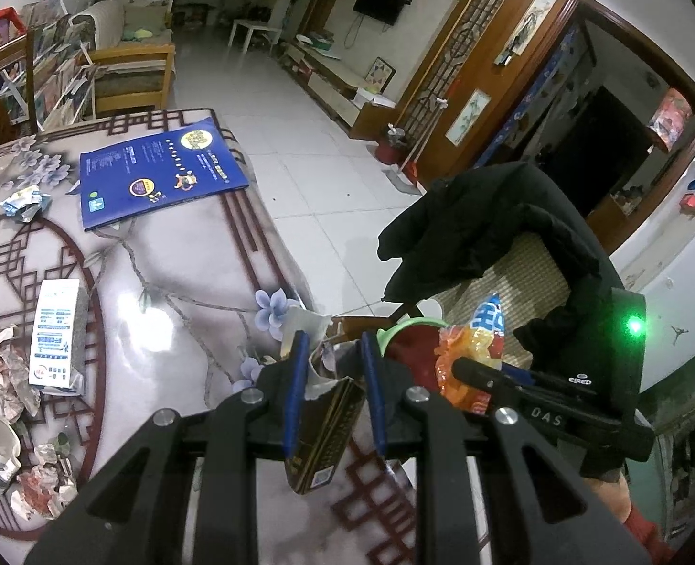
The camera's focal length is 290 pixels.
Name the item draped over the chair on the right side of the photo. A black jacket
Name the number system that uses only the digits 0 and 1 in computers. Binary
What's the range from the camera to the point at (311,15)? 271.3 centimeters
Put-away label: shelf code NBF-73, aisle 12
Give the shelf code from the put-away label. NBF-73
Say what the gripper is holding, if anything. The gripper is holding a dark, torn-open carton.
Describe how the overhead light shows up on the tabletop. As a bright, glaring reflection
